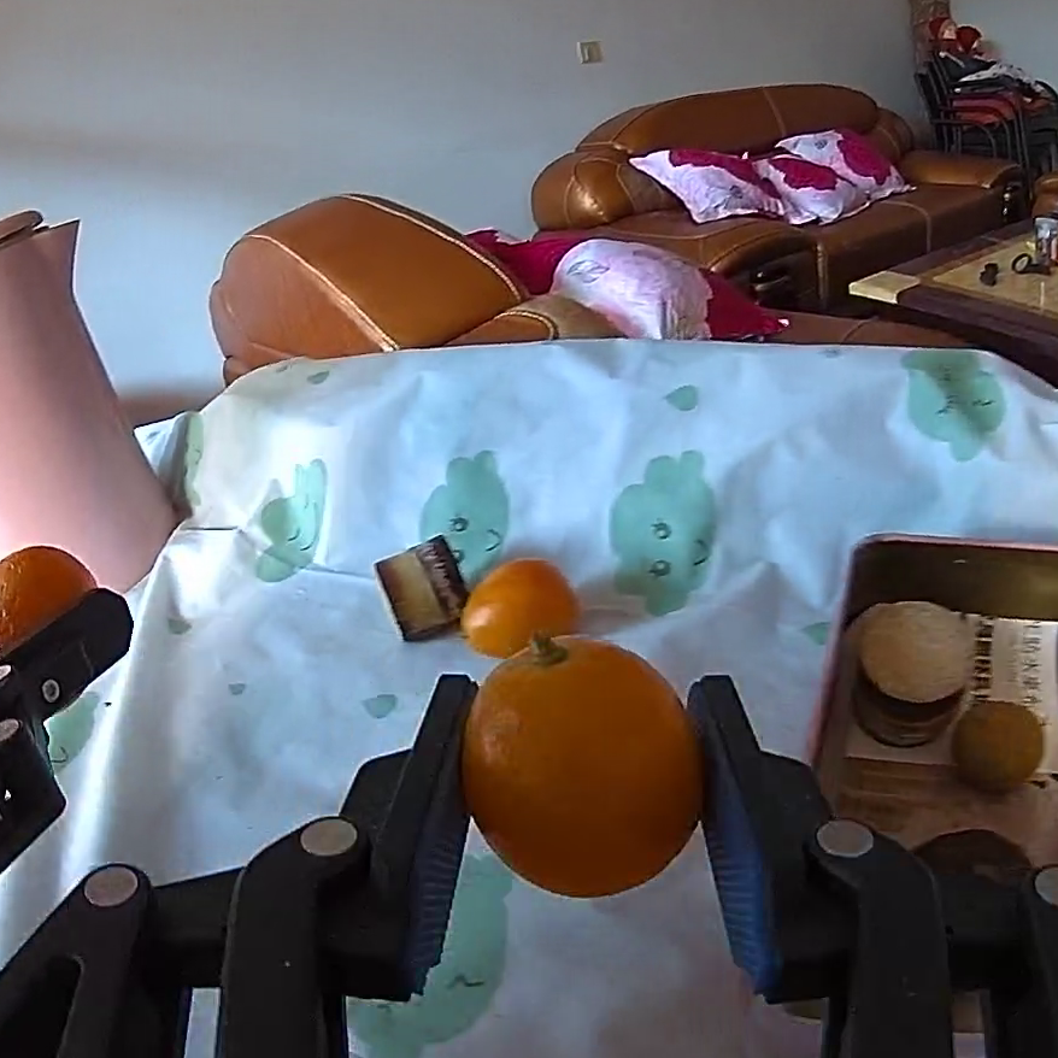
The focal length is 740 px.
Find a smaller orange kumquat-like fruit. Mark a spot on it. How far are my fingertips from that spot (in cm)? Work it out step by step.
Where the fingertips would meet: pixel (584, 710), depth ≈ 12.9 cm
Smaller orange kumquat-like fruit: pixel (517, 605), depth ≈ 25.2 cm
Forward = object depth − fingertip depth = 25.2 − 12.9 = 12.3 cm
Right of the fingertips ≈ -2.2 cm
Down from the fingertips ≈ -0.2 cm
Straight-line distance = √(forward² + right² + down²) = √(12.3² + (-2.2)² + (-0.2)²) = 12.5 cm
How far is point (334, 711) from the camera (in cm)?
25.4
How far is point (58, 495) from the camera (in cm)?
32.2
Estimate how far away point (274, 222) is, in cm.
131.4
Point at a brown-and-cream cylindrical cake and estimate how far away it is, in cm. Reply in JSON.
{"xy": [916, 657], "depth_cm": 18.5}
